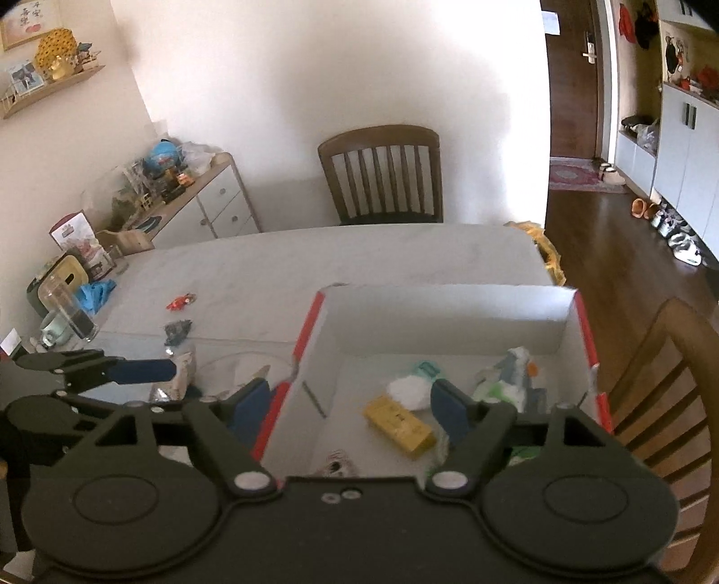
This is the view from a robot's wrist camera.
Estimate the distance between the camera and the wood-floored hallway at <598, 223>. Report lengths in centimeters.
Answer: around 163.6 cm
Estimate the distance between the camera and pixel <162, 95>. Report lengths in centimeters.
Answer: around 106.2 cm
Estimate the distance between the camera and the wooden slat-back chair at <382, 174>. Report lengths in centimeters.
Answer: around 120.7 cm
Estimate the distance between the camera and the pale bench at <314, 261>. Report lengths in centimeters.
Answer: around 59.5 cm
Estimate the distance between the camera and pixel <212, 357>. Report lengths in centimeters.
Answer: around 48.1 cm
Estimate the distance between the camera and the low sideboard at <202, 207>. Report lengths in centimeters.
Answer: around 109.8 cm
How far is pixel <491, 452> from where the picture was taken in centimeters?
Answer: around 6.6 cm
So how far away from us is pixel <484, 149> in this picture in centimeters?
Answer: around 107.0 cm
